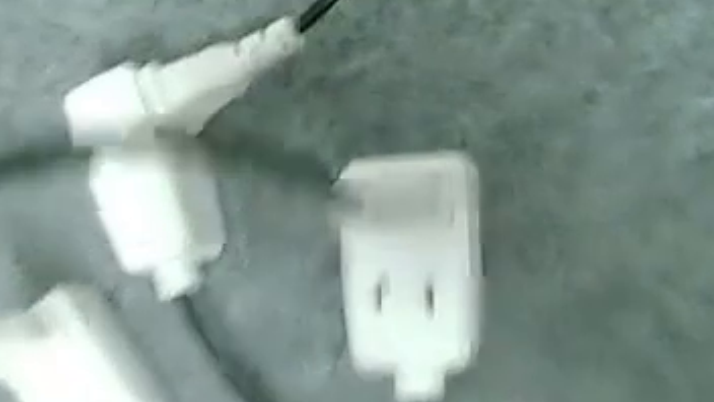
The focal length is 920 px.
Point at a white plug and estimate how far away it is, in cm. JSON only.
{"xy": [408, 216], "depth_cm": 19.5}
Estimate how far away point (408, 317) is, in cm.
20.1
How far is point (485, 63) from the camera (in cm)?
19.1
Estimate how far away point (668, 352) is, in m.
0.191
